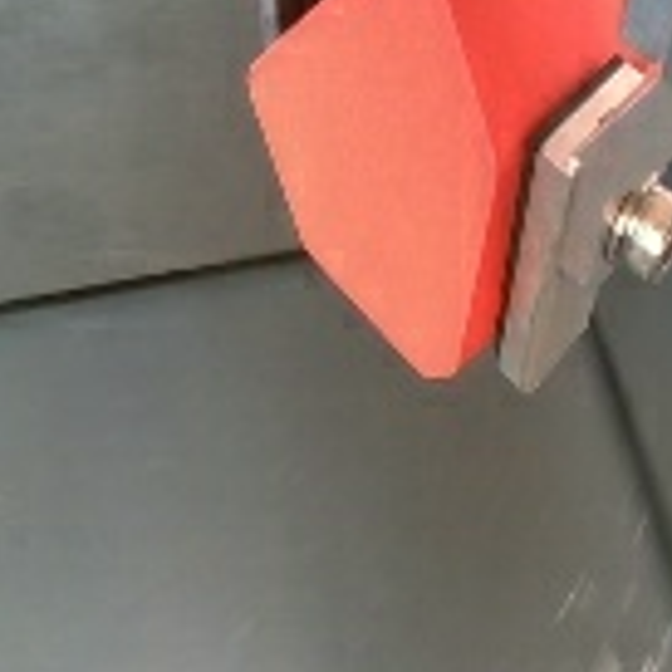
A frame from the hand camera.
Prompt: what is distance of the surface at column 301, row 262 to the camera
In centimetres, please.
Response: That's 37.3 cm.

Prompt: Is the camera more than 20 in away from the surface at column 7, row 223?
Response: No.

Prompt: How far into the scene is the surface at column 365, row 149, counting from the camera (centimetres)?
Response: About 12.9 cm from the camera.

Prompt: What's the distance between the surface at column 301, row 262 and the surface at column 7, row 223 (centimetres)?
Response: ~13.2 cm

